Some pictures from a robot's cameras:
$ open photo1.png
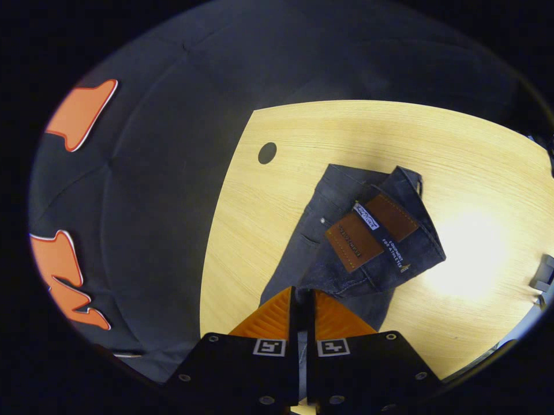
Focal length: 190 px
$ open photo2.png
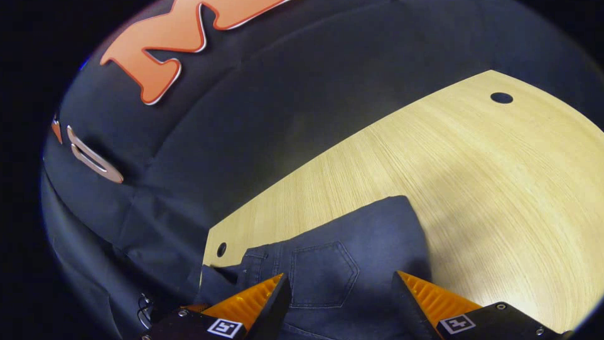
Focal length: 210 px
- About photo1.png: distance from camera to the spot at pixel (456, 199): 14 centimeters
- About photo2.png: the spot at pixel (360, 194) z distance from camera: 36 centimeters
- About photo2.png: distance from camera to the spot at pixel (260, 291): 11 centimeters
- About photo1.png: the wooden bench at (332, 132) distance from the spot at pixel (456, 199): 23 centimeters
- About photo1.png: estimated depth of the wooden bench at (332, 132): 29 centimeters
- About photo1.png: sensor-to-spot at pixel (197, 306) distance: 52 centimeters
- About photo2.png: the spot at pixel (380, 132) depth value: 43 centimeters
